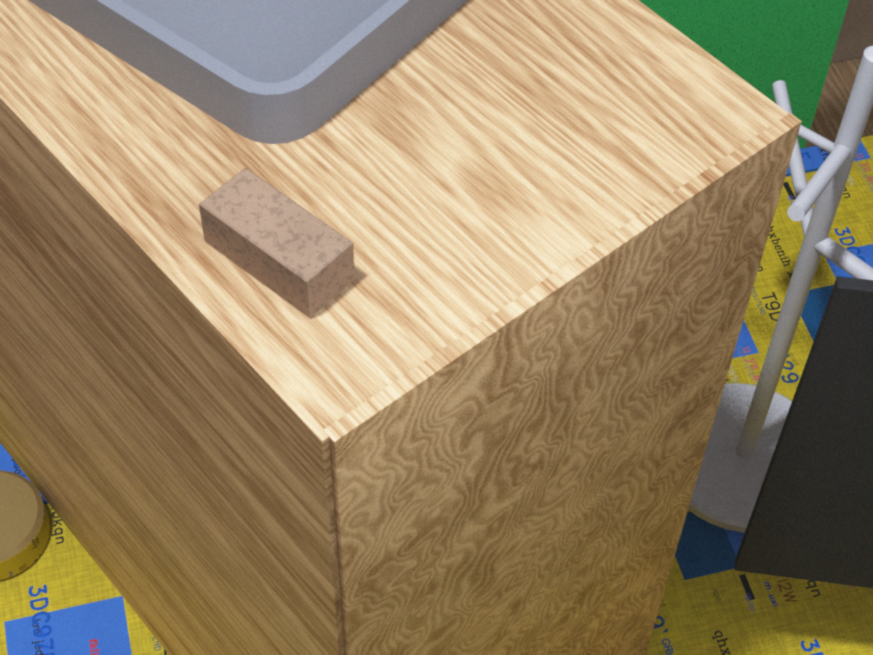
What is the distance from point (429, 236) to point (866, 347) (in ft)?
1.03

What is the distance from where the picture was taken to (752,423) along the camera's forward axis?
49.48 inches

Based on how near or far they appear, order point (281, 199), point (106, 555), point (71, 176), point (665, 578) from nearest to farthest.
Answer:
point (281, 199) < point (71, 176) < point (665, 578) < point (106, 555)

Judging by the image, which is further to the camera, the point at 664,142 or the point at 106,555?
the point at 106,555

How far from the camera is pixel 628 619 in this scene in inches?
43.43

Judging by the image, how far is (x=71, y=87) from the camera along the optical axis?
2.419ft

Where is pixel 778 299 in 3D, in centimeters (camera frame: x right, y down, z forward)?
(30.9, -2.5, 141.5)

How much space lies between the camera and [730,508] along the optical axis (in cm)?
127.0

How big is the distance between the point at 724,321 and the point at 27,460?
638 millimetres

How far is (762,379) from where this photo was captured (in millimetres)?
1210

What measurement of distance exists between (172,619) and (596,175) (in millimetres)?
550

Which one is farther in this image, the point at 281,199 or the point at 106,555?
the point at 106,555

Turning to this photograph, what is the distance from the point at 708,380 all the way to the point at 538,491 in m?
0.13

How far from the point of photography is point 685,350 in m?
0.83

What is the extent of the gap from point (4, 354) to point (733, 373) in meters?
0.63

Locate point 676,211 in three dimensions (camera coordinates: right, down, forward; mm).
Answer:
(107, -52, 702)

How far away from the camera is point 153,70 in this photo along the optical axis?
735 mm

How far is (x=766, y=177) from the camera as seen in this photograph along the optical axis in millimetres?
747

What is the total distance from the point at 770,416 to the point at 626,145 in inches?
25.68

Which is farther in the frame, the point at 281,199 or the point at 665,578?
the point at 665,578

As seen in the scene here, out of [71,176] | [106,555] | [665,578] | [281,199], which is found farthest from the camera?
[106,555]

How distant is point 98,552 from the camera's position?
1.21 m

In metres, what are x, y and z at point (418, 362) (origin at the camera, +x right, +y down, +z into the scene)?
(-0.007, 0.015, 0.647)
